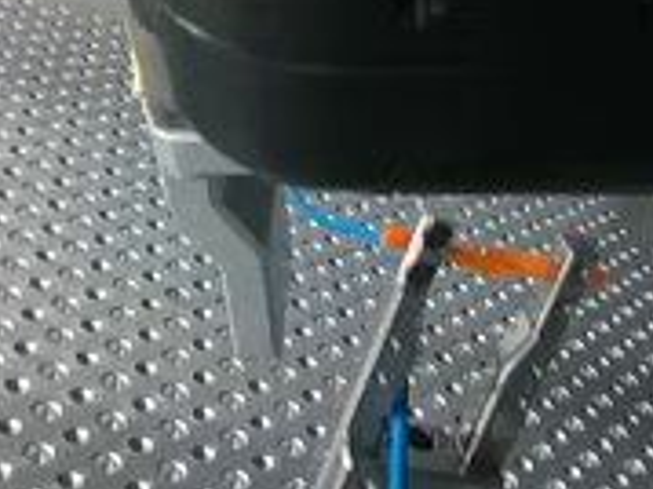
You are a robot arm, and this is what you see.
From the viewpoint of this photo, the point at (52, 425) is 35 cm away.
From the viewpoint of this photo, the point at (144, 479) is 34 cm away.
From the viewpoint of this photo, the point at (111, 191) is 49 cm away.
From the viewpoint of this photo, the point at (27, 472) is 33 cm away.
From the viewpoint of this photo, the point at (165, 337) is 41 cm away.
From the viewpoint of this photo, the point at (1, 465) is 33 cm away.
